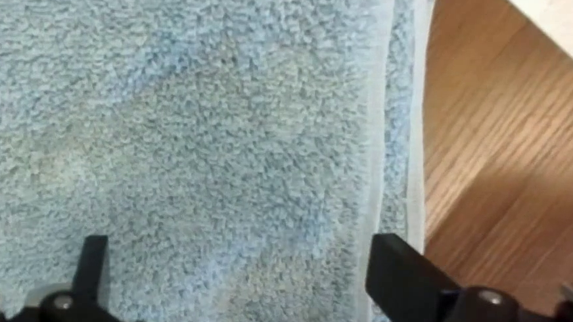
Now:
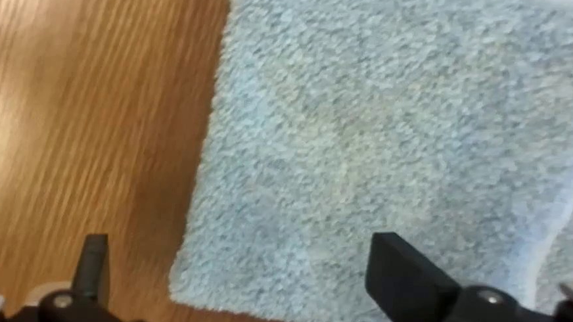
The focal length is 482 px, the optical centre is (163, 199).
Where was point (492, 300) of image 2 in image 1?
on the gripper
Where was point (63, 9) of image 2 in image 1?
out of view
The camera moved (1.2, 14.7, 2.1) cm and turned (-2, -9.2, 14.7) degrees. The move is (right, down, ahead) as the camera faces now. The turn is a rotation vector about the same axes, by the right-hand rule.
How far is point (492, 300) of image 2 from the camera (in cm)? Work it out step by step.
In image 1: it moves with the camera, so can't triangulate
Depth by eye ≈ 10.9 cm
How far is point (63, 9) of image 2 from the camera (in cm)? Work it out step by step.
In image 1: out of view, so can't triangulate
Depth by eye ≈ 18.6 cm
